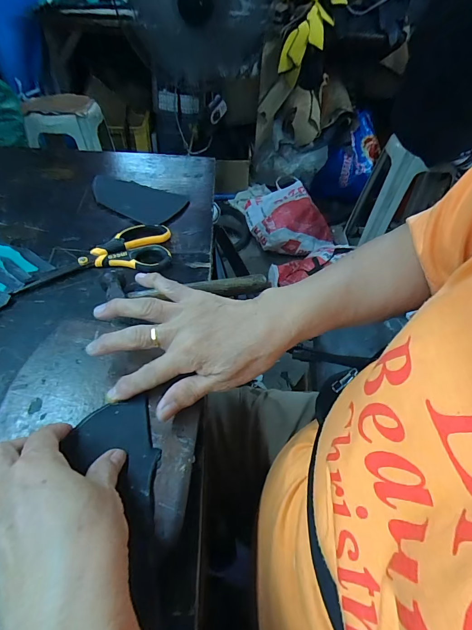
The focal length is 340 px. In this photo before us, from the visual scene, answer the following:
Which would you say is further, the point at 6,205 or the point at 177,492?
the point at 6,205

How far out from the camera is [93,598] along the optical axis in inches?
5.49

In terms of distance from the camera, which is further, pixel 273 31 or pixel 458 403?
pixel 273 31

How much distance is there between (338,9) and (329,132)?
1.560 feet

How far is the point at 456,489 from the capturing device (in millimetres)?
155

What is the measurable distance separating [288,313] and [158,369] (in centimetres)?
11.8

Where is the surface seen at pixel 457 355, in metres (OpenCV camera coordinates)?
(0.111, 0.020, 0.169)

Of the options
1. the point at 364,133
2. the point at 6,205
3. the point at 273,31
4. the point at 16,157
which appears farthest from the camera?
the point at 364,133

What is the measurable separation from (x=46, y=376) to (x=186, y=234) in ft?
0.89

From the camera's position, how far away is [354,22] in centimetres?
146.1

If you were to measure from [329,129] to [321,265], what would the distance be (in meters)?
0.83

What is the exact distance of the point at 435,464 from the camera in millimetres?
167

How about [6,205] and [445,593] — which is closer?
[445,593]

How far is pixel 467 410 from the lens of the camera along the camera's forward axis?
0.518ft

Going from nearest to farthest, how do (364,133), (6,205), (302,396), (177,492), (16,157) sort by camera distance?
1. (177,492)
2. (302,396)
3. (6,205)
4. (16,157)
5. (364,133)

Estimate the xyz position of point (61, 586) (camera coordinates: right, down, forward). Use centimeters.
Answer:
(-7.3, 11.3, 14.1)

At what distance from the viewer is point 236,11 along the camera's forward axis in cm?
165.4

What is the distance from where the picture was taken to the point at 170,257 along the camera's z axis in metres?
0.44

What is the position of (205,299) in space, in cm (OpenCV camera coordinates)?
(-2.7, -1.4, 30.0)

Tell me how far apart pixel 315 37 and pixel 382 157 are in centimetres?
62.2

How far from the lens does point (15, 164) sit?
590 mm

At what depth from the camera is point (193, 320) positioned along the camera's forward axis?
0.28 meters

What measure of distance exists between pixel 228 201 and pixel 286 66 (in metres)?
0.65
